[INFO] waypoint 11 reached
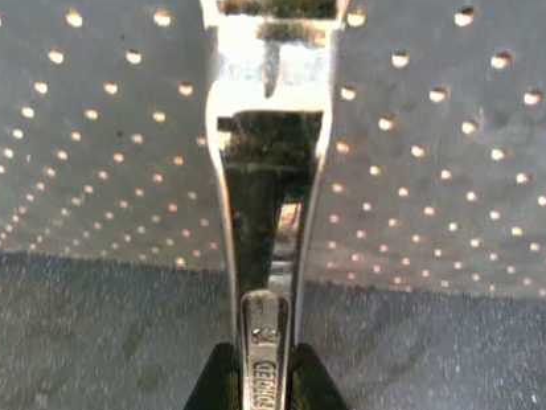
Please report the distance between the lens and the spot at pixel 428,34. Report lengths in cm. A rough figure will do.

Roughly 11 cm

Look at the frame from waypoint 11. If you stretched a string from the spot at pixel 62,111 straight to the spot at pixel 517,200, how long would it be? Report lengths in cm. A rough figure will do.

Roughly 18 cm

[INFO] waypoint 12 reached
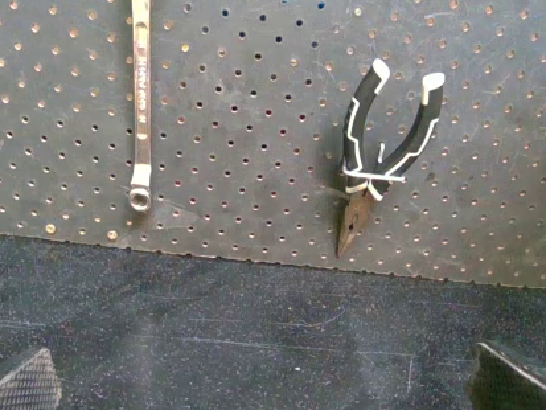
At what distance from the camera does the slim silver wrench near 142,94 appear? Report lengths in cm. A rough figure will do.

Roughly 31 cm

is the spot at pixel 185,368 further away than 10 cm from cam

Yes

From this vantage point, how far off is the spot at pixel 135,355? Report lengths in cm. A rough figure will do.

Roughly 27 cm

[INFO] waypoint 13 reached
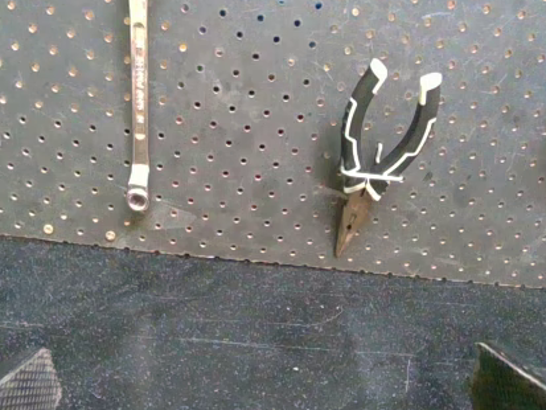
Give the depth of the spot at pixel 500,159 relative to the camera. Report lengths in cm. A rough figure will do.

Roughly 35 cm

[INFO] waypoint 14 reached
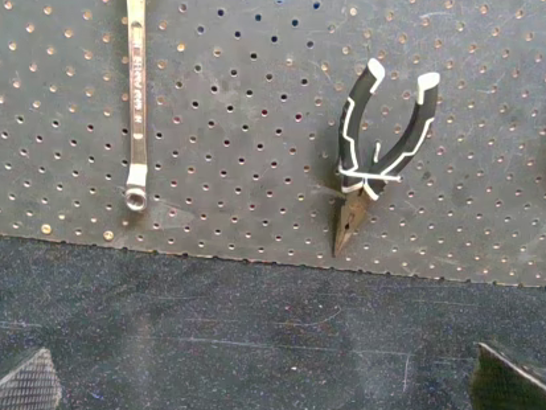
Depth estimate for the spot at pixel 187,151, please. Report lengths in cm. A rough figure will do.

Roughly 33 cm

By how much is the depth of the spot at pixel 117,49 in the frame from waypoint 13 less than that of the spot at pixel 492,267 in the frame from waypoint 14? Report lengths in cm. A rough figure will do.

10 cm

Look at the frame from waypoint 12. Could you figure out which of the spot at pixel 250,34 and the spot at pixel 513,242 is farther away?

The spot at pixel 513,242

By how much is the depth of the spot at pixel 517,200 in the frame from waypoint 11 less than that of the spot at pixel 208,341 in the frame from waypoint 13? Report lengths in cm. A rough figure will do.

12 cm

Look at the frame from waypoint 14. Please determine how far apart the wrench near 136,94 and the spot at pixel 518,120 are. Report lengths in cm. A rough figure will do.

Roughly 29 cm

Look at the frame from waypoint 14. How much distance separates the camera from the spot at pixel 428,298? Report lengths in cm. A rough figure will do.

Roughly 37 cm

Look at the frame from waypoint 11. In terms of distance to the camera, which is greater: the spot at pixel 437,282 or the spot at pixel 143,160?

The spot at pixel 437,282

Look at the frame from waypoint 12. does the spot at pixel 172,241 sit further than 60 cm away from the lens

No

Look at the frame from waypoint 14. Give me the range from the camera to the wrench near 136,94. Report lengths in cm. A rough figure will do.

Roughly 30 cm

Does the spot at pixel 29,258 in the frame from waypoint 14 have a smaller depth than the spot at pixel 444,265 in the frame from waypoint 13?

Yes

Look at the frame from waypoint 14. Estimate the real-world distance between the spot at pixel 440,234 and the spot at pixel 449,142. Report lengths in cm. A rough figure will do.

Roughly 8 cm

